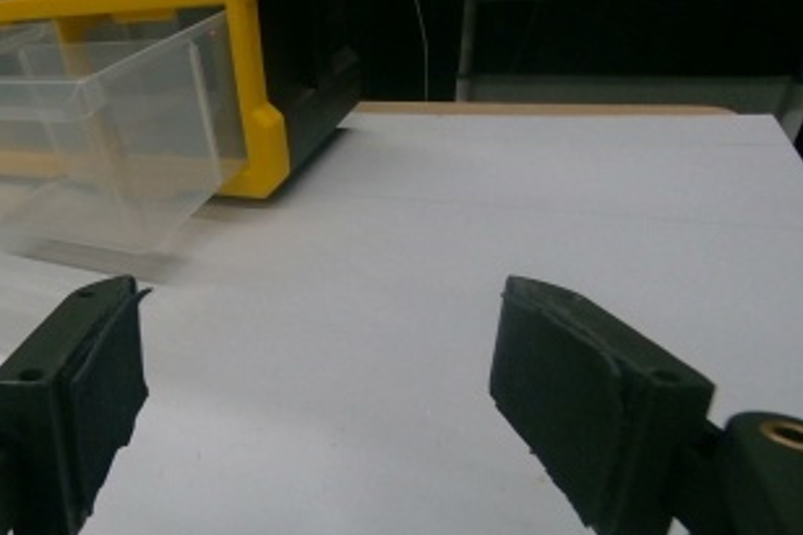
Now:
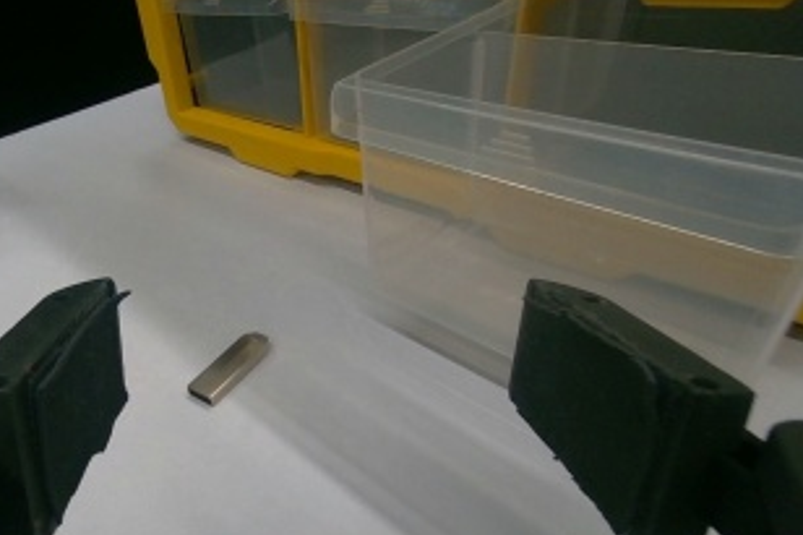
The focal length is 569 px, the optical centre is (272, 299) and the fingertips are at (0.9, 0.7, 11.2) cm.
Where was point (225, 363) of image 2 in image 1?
out of view
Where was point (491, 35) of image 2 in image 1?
[30, 47]
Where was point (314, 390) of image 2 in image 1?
out of view
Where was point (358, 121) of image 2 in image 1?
out of view
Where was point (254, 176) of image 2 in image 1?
out of view
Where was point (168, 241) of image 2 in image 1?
out of view
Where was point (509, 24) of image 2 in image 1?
[52, 40]
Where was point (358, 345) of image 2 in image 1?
out of view
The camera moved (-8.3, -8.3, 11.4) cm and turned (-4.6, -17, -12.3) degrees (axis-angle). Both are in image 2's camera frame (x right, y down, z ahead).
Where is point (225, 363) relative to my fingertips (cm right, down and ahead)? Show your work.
Match in image 1: out of view, so can't triangulate
Depth by eye ~ 22.1 cm
Right of the camera = (x - centre x) * depth / focal length = (225 - 272) * 22.1 / 569 = -1.8 cm
Down from the camera = (y - centre y) * depth / focal length = (363 - 299) * 22.1 / 569 = 2.5 cm
From the fingertips = (right, down, depth) - fingertips = (-1.8, 2.5, 22.1) - (0.9, 0.7, 11.2) = (-2.7, 1.8, 10.9) cm
Between the fingers? no
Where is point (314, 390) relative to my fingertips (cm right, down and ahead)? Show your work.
Match in image 1: out of view, so can't triangulate
Depth by eye ~ 20.8 cm
Right of the camera = (x - centre x) * depth / focal length = (314 - 272) * 20.8 / 569 = 1.5 cm
Down from the camera = (y - centre y) * depth / focal length = (390 - 299) * 20.8 / 569 = 3.3 cm
From the fingertips = (right, down, depth) - fingertips = (1.5, 3.3, 20.8) - (0.9, 0.7, 11.2) = (0.6, 2.6, 9.6) cm
Between the fingers? no
